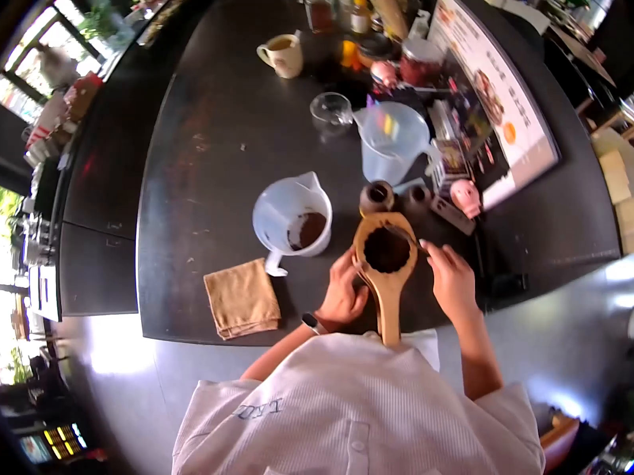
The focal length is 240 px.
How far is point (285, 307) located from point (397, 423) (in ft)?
1.091

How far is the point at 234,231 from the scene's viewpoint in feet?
1.837

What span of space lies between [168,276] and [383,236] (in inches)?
20.20

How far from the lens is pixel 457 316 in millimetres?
309

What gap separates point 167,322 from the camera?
515mm

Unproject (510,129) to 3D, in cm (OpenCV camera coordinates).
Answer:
(28.3, -16.4, 25.0)

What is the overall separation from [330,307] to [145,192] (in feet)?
2.045

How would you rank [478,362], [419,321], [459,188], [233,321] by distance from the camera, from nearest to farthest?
1. [478,362]
2. [459,188]
3. [233,321]
4. [419,321]

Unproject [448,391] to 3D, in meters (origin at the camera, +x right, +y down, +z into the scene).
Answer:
(0.158, 0.190, 0.223)

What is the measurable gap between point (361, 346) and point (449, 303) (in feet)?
0.496

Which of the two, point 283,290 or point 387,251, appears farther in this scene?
point 283,290

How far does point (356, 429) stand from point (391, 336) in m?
0.186

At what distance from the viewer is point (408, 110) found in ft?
1.187

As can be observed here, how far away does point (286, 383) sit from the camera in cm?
26.7

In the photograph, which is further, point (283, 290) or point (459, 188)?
point (283, 290)

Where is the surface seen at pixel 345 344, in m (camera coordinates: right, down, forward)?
(0.042, 0.167, 0.356)

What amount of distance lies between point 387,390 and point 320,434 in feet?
0.315

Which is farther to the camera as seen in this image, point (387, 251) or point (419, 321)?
point (419, 321)

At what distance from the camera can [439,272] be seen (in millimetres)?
323

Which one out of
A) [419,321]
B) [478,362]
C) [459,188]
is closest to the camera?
[478,362]

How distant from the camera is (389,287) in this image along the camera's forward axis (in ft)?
1.199

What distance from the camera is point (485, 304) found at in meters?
0.420

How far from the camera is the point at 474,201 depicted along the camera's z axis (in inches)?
15.34
